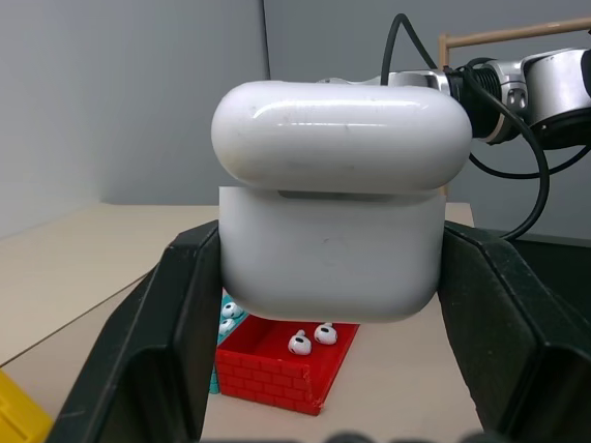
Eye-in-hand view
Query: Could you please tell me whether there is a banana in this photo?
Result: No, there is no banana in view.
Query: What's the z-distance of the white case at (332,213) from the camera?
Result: Roughly 8.4 cm.
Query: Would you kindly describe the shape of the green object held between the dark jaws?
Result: It's white, not green, with rounded edges.
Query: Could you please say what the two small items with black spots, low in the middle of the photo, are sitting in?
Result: A red box with a brick pattern.
